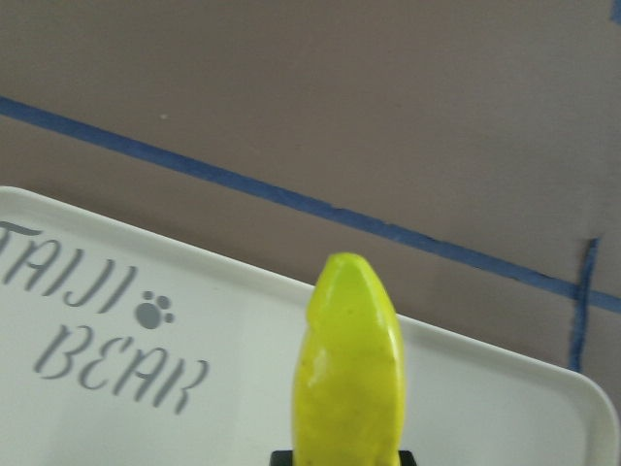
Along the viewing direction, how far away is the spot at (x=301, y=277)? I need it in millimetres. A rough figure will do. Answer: 257 mm.
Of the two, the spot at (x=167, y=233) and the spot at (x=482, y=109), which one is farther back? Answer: The spot at (x=482, y=109).
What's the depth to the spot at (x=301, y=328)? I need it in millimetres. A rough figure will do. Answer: 249 mm.
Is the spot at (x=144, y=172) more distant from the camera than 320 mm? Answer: No.
